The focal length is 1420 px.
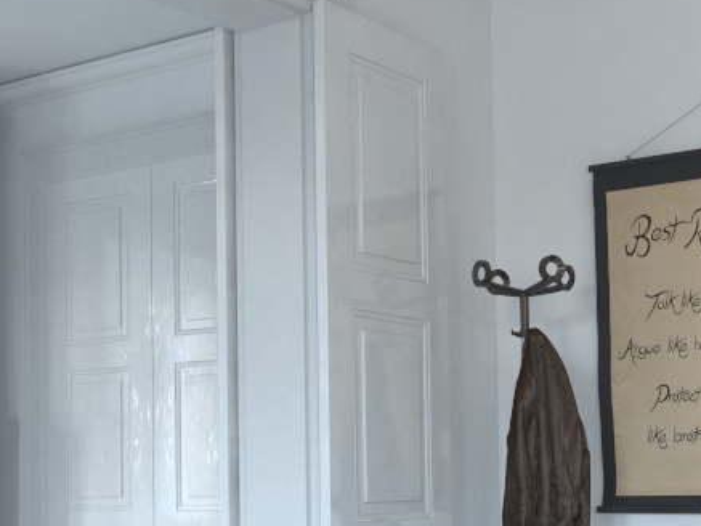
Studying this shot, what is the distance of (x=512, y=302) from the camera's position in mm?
4916

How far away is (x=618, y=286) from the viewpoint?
4671mm

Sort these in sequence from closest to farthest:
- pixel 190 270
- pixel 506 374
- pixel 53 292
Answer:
pixel 506 374, pixel 190 270, pixel 53 292

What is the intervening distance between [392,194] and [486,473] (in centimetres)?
109

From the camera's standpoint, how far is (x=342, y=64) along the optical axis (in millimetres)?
4126

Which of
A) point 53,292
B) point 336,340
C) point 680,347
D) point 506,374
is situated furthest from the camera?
point 53,292

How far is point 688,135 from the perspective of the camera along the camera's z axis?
464 centimetres

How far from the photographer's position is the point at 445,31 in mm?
4822

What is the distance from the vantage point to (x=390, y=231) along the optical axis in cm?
426

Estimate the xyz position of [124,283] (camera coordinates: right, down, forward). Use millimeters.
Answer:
(-958, 84, 6005)

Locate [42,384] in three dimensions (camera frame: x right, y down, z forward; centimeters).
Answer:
(-136, 53, 620)

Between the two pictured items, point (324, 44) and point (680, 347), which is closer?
point (324, 44)

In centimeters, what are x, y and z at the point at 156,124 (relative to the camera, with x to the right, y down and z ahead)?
(-81, -57, 597)

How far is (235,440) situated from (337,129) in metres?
0.94

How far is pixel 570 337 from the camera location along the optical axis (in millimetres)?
4778

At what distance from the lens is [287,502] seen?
3959mm

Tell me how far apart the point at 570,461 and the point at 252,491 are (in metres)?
0.95

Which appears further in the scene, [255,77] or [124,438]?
[124,438]

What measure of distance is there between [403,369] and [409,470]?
302 millimetres

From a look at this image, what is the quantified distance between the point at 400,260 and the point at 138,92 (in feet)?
7.33

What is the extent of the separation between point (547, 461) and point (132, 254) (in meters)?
2.40

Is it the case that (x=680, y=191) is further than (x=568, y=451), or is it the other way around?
(x=680, y=191)

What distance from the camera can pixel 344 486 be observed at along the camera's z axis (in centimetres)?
393
